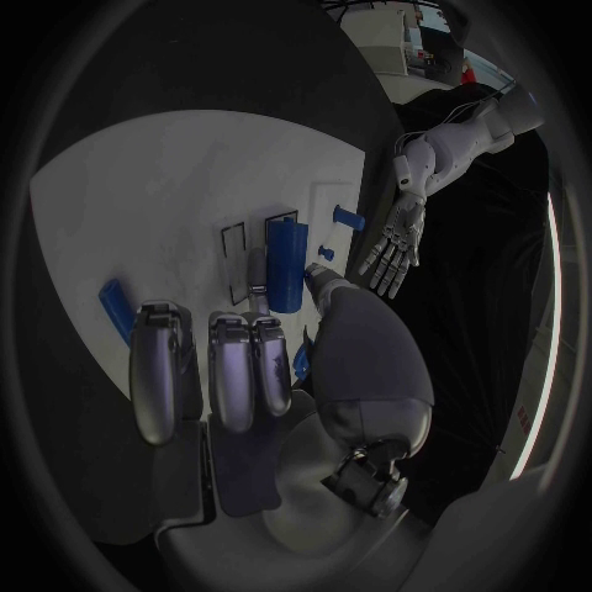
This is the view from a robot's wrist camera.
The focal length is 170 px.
Looking through the camera, point [278, 291] is about 14 centimetres away.
The depth at point [315, 200] is 18 centimetres.
The segment joining point [243, 230] and point [297, 147] has a length of 9 centimetres.
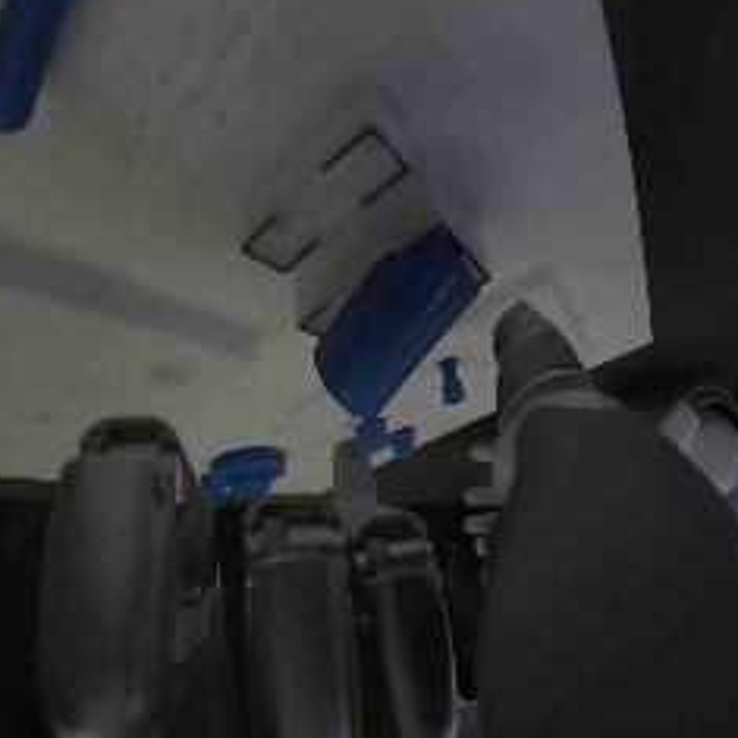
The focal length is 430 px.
Looking through the camera, point [626, 42] is about 10 centimetres away.
The depth at point [607, 303] is 22 centimetres.
The segment joining point [340, 164] and point [626, 152] has a length of 10 centimetres.
